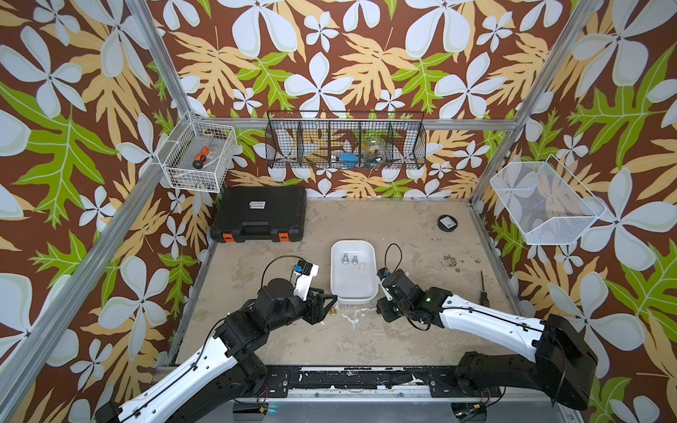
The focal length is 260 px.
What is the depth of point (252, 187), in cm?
119.9
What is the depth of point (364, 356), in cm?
80.9
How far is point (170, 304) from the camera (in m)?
0.856
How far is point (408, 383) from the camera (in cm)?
76.5
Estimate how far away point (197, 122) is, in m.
0.919
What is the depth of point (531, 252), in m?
0.907
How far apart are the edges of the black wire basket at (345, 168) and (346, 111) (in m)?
0.208
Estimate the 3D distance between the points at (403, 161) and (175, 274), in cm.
97.3
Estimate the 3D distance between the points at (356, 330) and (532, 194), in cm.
76.3
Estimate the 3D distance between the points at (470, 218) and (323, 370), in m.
0.910
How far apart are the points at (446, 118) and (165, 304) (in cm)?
115.6
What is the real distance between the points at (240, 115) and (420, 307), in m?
0.877
